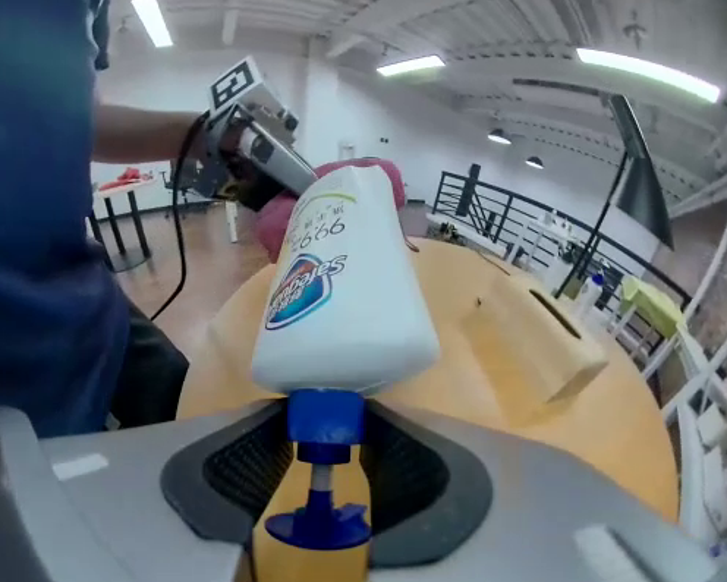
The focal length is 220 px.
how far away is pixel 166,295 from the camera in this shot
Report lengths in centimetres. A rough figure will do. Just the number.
136
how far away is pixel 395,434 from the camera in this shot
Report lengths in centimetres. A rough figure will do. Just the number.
7
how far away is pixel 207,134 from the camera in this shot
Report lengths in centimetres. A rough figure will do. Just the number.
16
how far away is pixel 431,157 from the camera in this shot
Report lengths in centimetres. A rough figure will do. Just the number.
470
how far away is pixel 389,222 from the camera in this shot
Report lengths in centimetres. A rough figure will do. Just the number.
11
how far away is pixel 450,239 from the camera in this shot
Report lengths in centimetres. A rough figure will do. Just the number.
332
